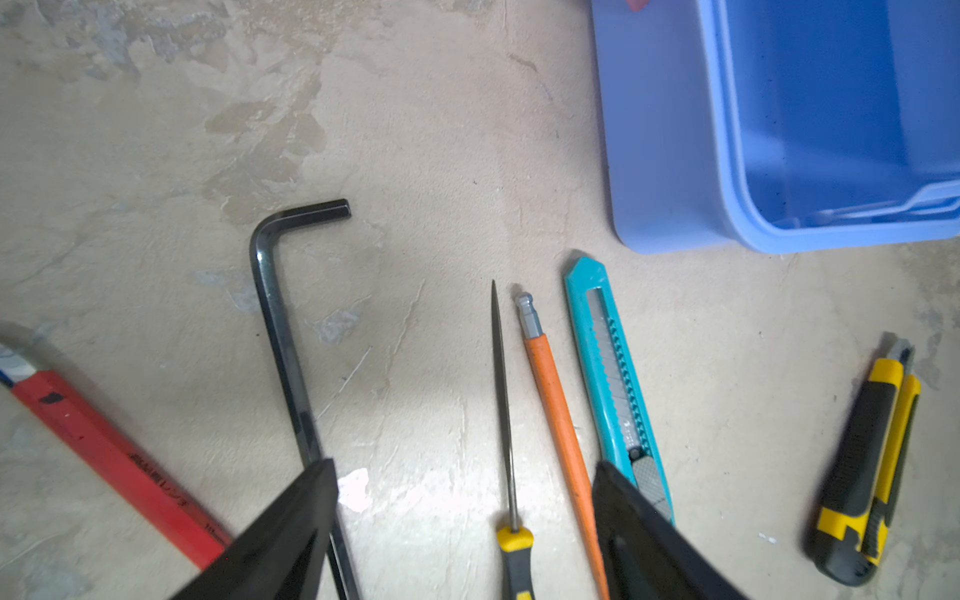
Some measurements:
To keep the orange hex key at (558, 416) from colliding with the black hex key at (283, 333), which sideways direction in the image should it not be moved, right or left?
Left

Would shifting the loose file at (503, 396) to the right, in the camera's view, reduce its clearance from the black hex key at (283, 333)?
No

